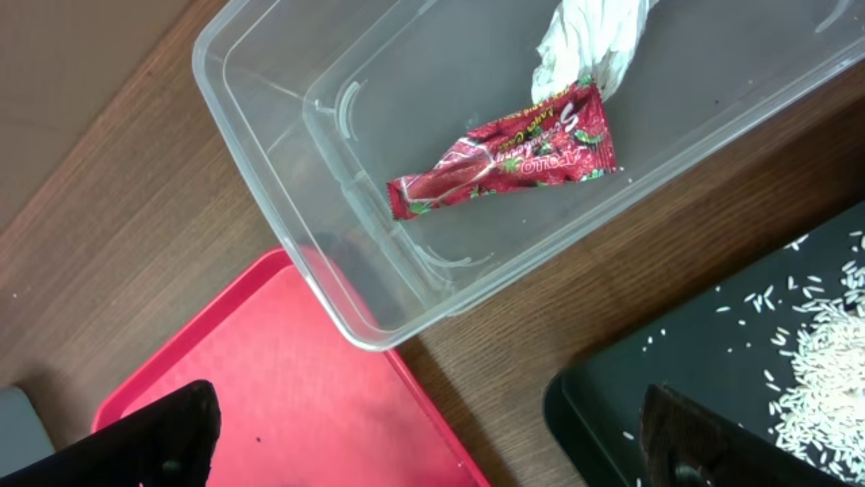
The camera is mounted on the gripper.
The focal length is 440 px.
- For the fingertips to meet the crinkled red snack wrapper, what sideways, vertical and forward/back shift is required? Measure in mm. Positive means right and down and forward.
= (67, -15, 182)
